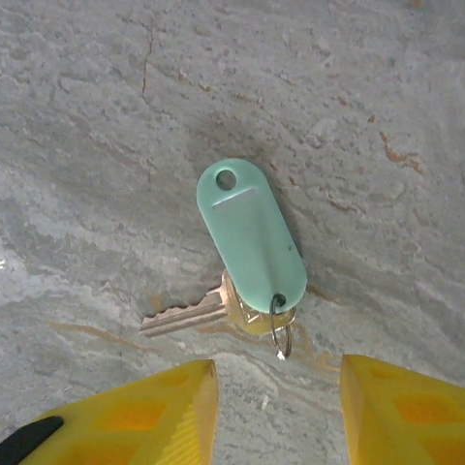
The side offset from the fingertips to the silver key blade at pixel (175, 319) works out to 3.4 centimeters to the left.
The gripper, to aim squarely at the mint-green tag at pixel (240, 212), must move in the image up.
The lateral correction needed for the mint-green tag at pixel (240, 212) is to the left.
